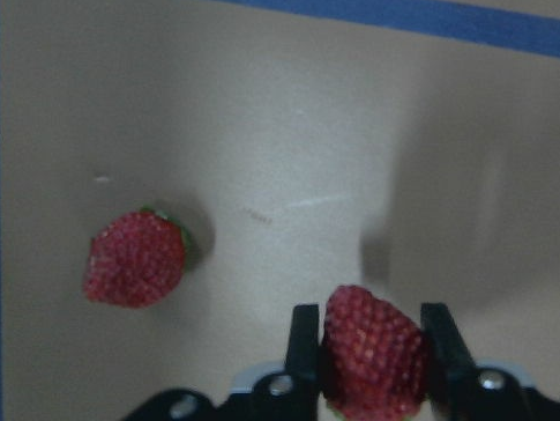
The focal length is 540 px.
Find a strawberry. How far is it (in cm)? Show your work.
Pixel: (374, 345)
Edges: (328, 353), (427, 353)
Apparent span = 427 - 328 = 99 px
Real span ≈ 2.5 cm
Distance from the camera = focal length × real span / apparent span = 540 × 2.5 / 99 = 13.6 cm
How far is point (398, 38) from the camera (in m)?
0.153
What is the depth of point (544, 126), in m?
0.148
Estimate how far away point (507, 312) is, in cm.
16.2
